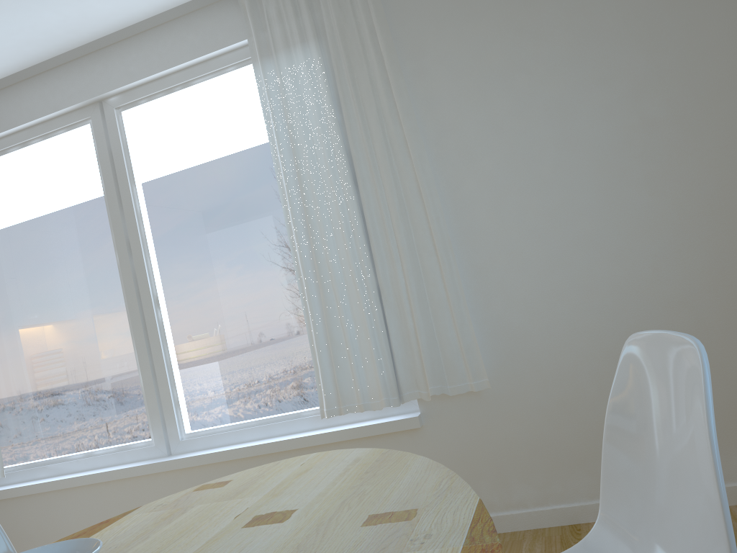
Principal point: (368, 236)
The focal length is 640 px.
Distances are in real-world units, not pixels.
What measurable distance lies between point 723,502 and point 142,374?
293 cm

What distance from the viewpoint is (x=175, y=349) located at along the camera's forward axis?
10.8 ft

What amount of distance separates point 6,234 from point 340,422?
224 cm

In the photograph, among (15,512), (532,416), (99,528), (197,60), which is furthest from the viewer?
(15,512)

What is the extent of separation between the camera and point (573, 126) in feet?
8.75

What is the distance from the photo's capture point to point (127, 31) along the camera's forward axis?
131 inches

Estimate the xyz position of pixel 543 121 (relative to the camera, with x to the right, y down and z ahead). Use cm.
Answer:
(74, -49, 271)

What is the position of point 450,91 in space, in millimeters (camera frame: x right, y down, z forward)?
(363, -644, 2827)

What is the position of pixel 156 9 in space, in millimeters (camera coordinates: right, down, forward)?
(-1040, -1111, 3126)

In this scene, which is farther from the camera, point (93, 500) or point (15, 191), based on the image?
point (15, 191)

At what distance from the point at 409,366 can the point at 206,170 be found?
1.46 meters

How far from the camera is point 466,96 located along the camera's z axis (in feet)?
9.20

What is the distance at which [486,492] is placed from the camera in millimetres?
2731

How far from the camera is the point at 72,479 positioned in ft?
10.8

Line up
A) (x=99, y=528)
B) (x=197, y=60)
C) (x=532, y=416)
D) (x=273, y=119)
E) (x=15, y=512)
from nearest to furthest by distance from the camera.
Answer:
1. (x=99, y=528)
2. (x=532, y=416)
3. (x=273, y=119)
4. (x=197, y=60)
5. (x=15, y=512)

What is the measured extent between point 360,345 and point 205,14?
1.82 m

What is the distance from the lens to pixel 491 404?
8.97 ft

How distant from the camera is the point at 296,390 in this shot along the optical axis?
310 centimetres

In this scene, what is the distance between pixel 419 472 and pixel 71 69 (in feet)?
10.1

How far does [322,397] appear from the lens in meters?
2.91

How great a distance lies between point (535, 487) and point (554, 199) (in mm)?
1212

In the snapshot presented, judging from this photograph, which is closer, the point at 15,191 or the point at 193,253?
the point at 193,253

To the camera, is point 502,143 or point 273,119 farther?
point 273,119
